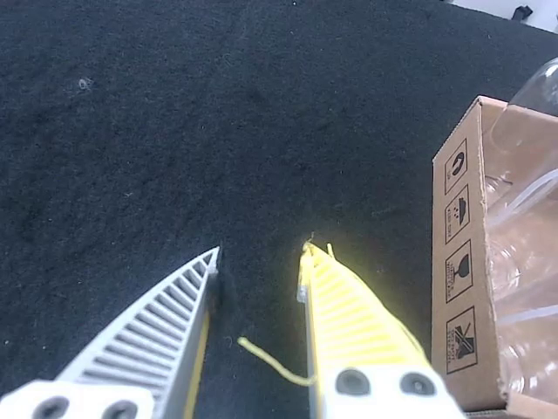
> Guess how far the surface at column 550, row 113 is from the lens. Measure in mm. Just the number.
198
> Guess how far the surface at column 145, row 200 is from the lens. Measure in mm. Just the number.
193
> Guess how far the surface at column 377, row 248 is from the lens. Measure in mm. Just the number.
188
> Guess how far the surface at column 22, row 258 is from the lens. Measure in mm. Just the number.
171
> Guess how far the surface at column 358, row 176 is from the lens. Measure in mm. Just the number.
211
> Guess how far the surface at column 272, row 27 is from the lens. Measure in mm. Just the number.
294
